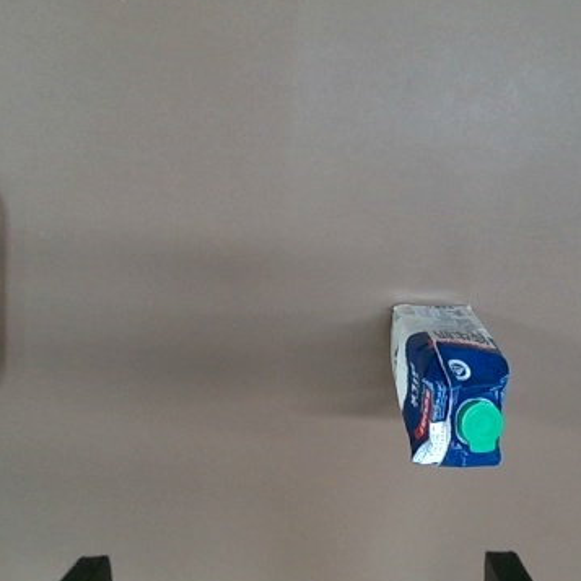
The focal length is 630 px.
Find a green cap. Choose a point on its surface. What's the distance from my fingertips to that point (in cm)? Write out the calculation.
Where the fingertips would meet: pixel (299, 563), depth: about 16.4 cm
Green cap: pixel (479, 420), depth: about 42.3 cm
Forward = object depth - fingertip depth = 42.3 - 16.4 = 25.9 cm
Right of the fingertips: about 10.4 cm
Down from the fingertips: about -0.2 cm
Distance = sqrt(forward^2 + right^2 + down^2) = sqrt(25.9^2 + 10.4^2 + (-0.2)^2) = 27.9 cm
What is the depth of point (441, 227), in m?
0.598
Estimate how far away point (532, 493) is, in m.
0.670
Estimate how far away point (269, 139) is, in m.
0.578
